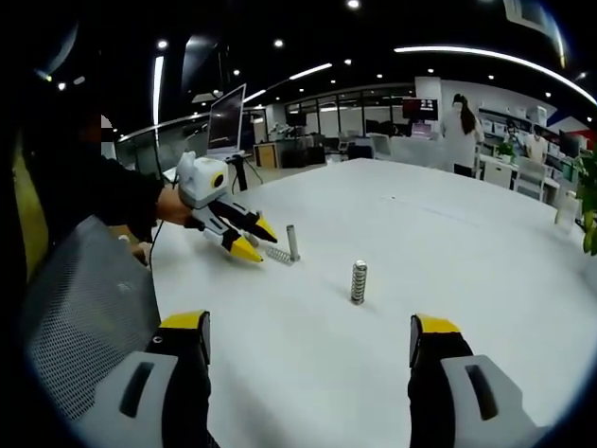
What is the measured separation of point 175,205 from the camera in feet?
0.97

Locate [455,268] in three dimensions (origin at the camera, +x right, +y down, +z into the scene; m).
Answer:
(0.240, 0.067, 0.233)

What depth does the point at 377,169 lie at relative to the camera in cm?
87.3

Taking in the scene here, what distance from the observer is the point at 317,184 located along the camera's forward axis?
27.41 inches

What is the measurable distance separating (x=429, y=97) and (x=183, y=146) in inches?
284.09

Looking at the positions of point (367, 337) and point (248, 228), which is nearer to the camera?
point (367, 337)

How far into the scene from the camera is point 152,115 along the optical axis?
13.003ft

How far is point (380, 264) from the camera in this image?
0.28 m

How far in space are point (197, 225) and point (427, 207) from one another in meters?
0.52

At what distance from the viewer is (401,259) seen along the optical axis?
27.7 centimetres

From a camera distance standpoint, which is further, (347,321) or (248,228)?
(248,228)

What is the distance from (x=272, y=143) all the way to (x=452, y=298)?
532.3 cm

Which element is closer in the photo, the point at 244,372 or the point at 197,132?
the point at 244,372

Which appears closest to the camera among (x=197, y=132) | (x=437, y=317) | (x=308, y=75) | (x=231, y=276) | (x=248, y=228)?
(x=437, y=317)

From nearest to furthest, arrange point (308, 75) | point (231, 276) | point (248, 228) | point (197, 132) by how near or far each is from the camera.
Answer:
point (231, 276) → point (248, 228) → point (308, 75) → point (197, 132)

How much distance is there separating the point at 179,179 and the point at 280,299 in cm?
22.8

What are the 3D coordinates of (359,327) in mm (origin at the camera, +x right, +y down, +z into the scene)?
(64, 110, 187)

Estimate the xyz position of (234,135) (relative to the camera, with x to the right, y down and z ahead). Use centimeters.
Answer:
(-21.9, -29.7, 60.7)

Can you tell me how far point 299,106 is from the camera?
5817mm

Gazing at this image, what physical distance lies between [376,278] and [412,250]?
98mm

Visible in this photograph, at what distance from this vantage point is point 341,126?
5.68 m

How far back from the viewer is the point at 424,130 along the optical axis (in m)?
2.59

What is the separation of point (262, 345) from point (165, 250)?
346mm
